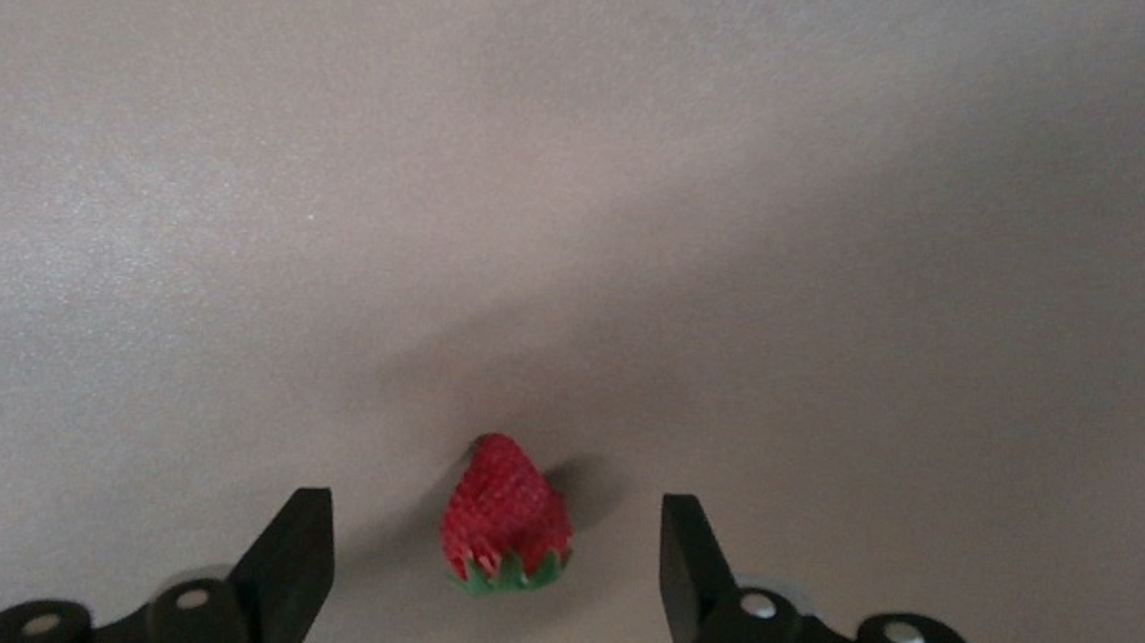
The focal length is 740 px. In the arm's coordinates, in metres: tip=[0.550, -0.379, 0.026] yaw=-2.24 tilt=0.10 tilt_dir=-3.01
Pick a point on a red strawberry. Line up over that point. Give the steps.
Red strawberry: at (504, 527)
Where the gripper would land: (495, 531)
Offset right in the picture ≈ 0.003 m
Offset up in the picture ≈ 0.000 m
Picture right, in the arm's axes = (cos(yaw), sin(yaw)) = (cos(-2.24), sin(-2.24)) = (-0.620, -0.784)
Picture up, in the arm's axes = (-sin(yaw), cos(yaw)) = (0.784, -0.620)
Move = offset right · picture right + offset up · picture up = 0.003 · (-0.620, -0.784) + 0.000 · (0.784, -0.620) = (-0.002, -0.002) m
New position = tip + move = (0.550, -0.379) + (-0.002, -0.002) = (0.548, -0.381) m
Distance to move = √((-0.002)² + (-0.002)²) = 0.003 m
Lined up to begin with (within 0.02 m)? 0.003 < 0.02, so yes
